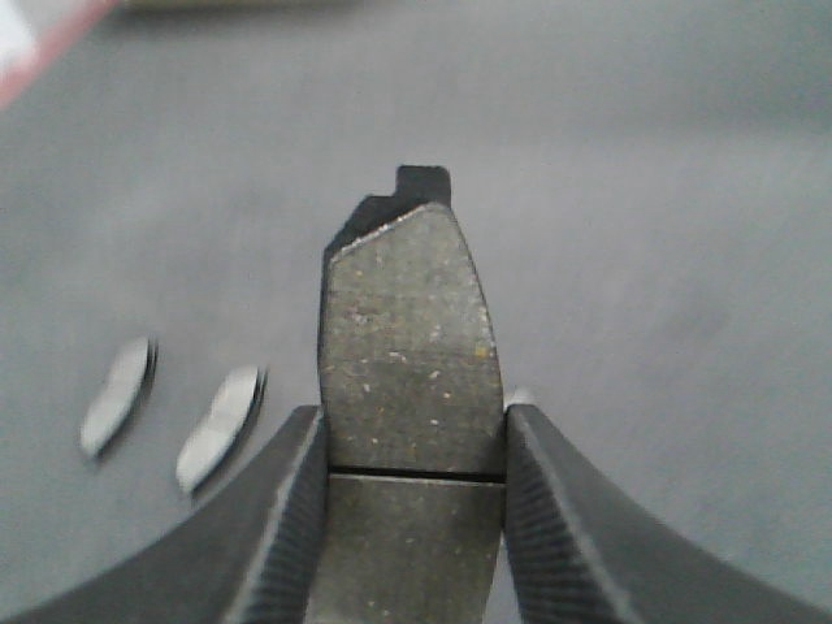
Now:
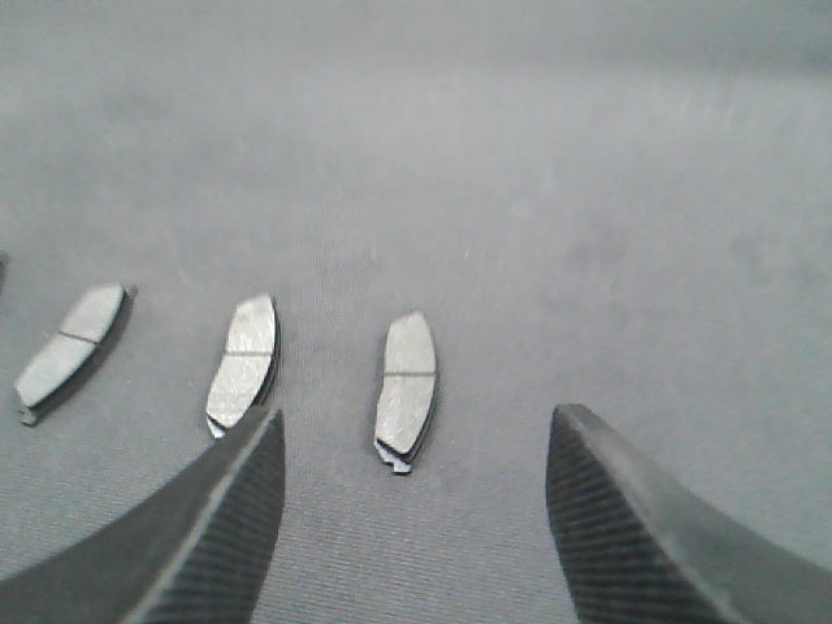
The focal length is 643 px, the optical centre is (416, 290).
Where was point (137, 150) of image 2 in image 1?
[258, 240]
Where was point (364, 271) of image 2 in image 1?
hidden
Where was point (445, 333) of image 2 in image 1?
[547, 412]
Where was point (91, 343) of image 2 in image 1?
[233, 429]
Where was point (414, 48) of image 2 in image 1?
[501, 119]
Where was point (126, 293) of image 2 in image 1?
[258, 378]
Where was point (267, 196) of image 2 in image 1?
hidden
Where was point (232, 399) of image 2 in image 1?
hidden
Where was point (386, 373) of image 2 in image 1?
hidden
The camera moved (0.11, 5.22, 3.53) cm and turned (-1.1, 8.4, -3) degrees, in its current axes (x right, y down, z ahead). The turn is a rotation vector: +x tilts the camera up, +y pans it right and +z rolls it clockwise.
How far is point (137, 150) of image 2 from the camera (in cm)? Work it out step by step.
Match in image 1: (258, 240)
Lens distortion: small
Corrected for the turn = (258, 240) rotated by (1.1, -8.4, 3) degrees = (157, 214)
Parallax in y = 214 - 150 = 64 px
Pixels from centre = 214 - 290 = -76 px
Depth = (focal length * move down - pixels from centre * move ahead) / parallax = (643 * 5.22 - (-76) * 3.53) / 64 = (3356.46 - (-268.28)) / 64 = 3624.74 / 64 = 56.6 cm
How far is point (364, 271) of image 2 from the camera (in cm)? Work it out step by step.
Match in image 1: hidden, so can't triangulate
Depth by eye ~ 47.9 cm
